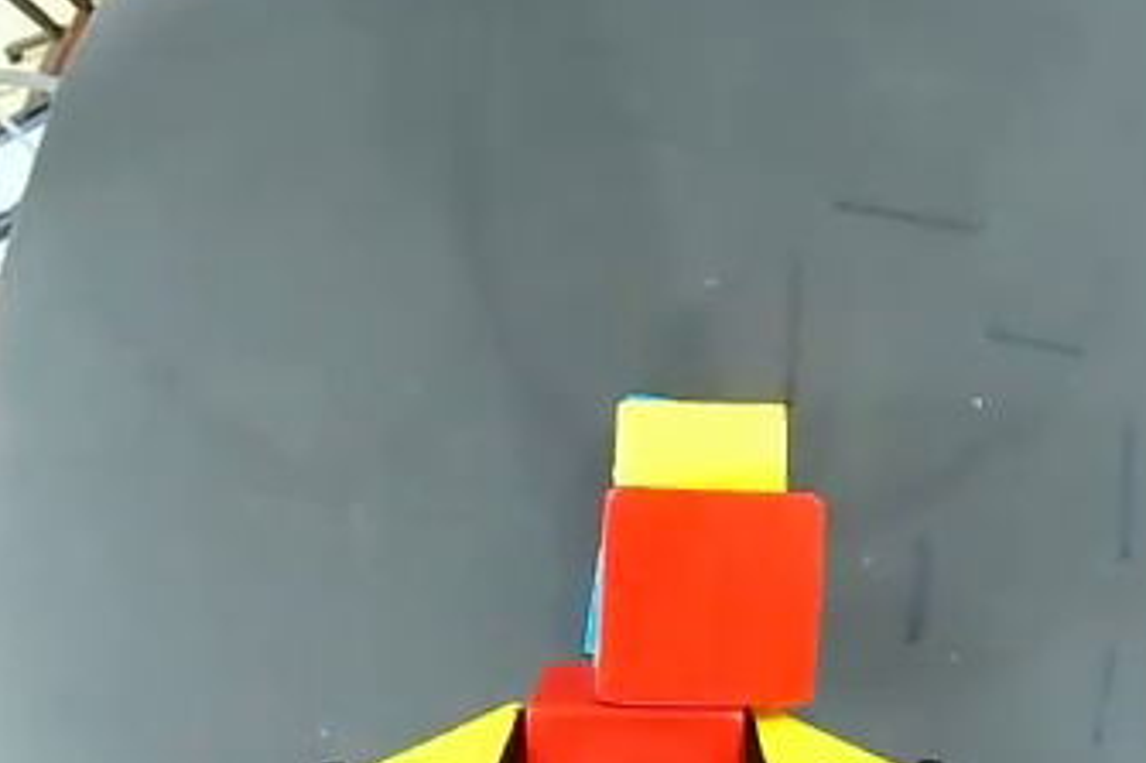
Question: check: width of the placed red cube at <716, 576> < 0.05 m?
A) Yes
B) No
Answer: A

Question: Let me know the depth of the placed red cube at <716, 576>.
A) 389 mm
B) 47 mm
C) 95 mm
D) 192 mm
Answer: C

